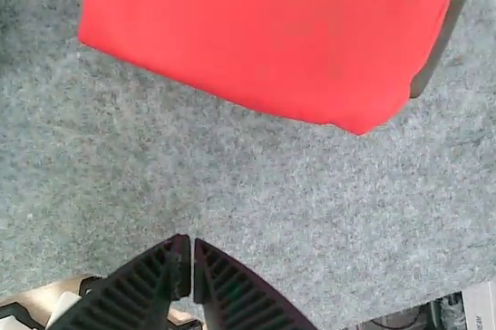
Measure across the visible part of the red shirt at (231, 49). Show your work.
True span ≈ 16.0 cm
Edges: (95, 49), (443, 49)
Span in pixels = 443 - 95 = 348 px
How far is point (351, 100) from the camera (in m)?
0.177
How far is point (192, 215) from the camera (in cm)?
24.2
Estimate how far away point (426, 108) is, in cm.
23.8
